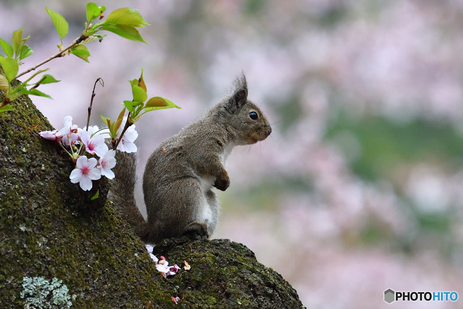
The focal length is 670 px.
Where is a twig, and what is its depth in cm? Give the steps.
Position in the image: (54, 56)
Opposite edges: (15, 78), (85, 37)
Size in the image = √((85 - 15)² + (78 - 37)²) = 81 px
Real size ≈ 8.3 cm
Distance = focal length · real size / size in the image = 670 · 8.3 / 81 = 68.7 cm
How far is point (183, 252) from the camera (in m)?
0.835
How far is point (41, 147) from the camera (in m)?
0.715
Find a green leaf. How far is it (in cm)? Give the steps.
Position in the image: (124, 31)
Opposite edges: (102, 24), (147, 43)
Size in the image = √((147 - 102)² + (43 - 24)²) = 49 px
Real size ≈ 4.8 cm
Distance = focal length · real size / size in the image = 670 · 4.8 / 49 = 65.6 cm
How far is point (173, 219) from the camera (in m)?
0.963
